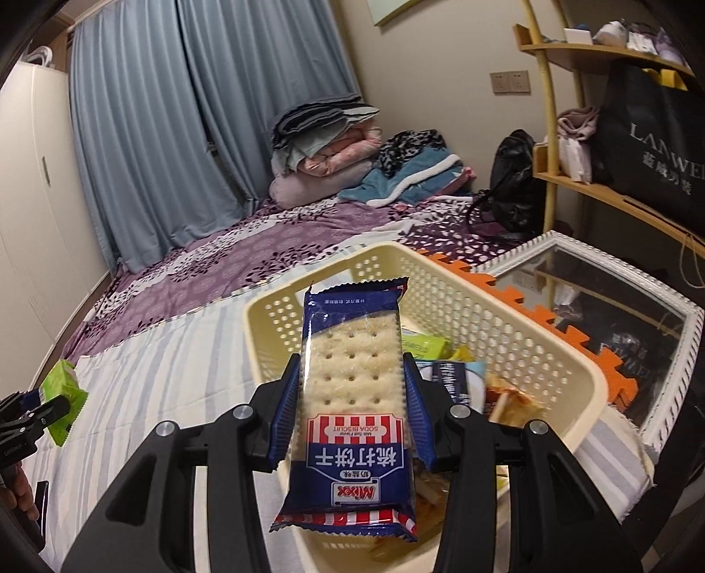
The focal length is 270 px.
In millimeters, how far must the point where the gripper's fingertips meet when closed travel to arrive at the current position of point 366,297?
34

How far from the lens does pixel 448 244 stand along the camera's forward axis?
706 millimetres

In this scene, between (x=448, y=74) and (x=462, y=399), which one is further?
(x=448, y=74)

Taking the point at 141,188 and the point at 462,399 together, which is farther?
the point at 141,188

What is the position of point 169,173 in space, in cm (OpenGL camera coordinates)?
(-103.9, 66.9, -119.1)

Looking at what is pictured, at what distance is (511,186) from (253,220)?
4.005ft

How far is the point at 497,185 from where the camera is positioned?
689 mm

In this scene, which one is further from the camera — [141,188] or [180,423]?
[141,188]

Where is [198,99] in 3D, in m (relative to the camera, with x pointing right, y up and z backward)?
(-0.851, 1.060, -1.049)

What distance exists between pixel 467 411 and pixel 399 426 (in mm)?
29

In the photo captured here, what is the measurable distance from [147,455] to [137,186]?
1711 millimetres

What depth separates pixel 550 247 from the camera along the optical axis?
44.1 cm

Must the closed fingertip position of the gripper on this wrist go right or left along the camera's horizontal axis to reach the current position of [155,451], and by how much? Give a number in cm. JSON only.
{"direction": "left", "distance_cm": 5.7}

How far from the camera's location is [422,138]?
3.595ft

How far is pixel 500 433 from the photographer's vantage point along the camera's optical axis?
6.8 cm

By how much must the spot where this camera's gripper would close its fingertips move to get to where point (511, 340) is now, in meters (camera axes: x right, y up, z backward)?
(0.123, -0.002, -0.053)

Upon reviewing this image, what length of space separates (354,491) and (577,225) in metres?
0.965

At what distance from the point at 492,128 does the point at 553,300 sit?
0.843m

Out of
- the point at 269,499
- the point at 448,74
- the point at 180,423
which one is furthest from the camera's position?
the point at 448,74

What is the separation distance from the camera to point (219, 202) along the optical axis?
1370 millimetres

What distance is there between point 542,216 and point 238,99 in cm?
160.0

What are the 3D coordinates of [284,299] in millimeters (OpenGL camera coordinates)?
(-75, -10, -298)

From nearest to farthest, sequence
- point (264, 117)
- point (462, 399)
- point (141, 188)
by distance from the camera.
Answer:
point (462, 399)
point (141, 188)
point (264, 117)

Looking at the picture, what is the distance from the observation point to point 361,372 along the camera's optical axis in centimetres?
10.8

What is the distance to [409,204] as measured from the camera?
1.024m

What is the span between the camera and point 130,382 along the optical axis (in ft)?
1.253

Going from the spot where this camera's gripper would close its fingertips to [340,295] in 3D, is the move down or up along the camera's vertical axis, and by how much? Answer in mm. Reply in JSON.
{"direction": "up", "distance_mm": 34}
